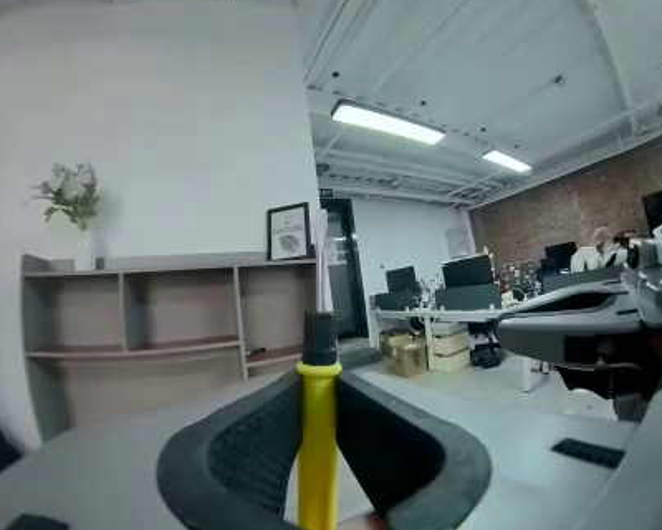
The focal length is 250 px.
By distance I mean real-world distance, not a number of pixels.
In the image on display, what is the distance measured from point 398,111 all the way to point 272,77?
1.96 meters

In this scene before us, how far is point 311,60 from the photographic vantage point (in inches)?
65.25

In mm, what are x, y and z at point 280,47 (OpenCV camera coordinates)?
(-245, -1127, 1021)

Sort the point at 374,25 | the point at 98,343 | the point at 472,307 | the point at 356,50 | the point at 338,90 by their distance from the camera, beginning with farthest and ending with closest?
the point at 472,307 → the point at 338,90 → the point at 356,50 → the point at 374,25 → the point at 98,343

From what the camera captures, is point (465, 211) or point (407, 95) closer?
point (407, 95)

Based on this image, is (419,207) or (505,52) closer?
(505,52)

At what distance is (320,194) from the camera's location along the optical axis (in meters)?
3.28

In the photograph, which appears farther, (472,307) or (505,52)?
(472,307)

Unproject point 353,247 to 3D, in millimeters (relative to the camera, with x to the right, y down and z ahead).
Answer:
(382, -295, 4247)

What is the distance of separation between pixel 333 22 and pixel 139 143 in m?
1.59

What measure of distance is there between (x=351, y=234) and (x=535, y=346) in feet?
13.63

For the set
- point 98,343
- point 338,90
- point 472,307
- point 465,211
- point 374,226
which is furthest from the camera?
point 465,211

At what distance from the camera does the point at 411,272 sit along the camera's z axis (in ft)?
11.06

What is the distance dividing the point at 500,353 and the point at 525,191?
133.30 inches

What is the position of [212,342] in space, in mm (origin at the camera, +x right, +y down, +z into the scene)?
(-337, 225, 660)

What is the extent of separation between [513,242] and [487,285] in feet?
10.75

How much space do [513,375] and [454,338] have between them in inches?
32.14

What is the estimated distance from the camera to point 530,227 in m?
4.26

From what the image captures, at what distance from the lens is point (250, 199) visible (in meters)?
0.86

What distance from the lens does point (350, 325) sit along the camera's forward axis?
409.0 centimetres

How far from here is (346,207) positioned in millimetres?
4304

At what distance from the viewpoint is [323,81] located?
6.256 feet

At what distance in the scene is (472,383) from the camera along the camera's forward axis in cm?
240.5
